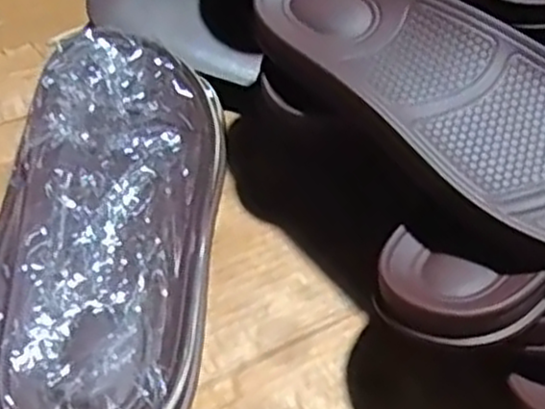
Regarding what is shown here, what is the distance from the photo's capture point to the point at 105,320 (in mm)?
322

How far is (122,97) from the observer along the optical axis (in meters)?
0.43

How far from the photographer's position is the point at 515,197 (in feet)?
1.12

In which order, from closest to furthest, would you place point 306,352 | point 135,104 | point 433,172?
point 433,172
point 306,352
point 135,104

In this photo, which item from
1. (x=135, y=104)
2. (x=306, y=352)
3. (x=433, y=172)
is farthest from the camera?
(x=135, y=104)

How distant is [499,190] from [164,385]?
17.0cm

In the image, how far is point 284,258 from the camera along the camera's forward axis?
1.398 ft

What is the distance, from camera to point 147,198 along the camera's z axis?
376 millimetres

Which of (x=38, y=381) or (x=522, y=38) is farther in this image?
(x=522, y=38)

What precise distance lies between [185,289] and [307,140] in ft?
0.37

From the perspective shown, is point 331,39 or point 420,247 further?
point 331,39

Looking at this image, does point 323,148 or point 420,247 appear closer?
point 420,247

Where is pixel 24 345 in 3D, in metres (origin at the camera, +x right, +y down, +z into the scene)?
(-0.097, 0.055, 0.308)

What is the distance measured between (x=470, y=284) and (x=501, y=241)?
2.5 centimetres

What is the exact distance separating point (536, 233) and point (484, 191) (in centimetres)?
3.0

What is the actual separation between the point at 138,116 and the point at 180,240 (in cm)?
9.4

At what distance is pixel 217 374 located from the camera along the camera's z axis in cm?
38.0

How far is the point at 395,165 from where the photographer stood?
370mm

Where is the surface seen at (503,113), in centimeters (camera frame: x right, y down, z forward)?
(11.4, -4.5, 36.4)

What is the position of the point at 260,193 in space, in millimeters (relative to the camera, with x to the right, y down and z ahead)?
(-7, -6, 446)

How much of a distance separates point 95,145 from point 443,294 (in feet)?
0.63

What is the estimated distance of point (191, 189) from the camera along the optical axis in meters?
0.39

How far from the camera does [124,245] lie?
35.3 cm
